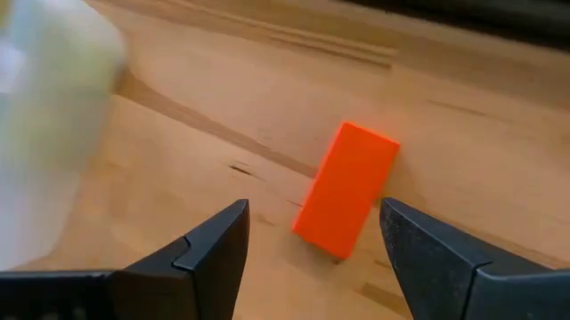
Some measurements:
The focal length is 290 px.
<question>Along the approach axis only, how far from the fingertips to the red bar in m? Return JSON.</question>
<answer>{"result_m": 0.031}</answer>
<question>How far do I need to slide sideways to line up with the red bar in m? Return JSON. Count right as positive.</question>
<answer>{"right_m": 0.017}</answer>
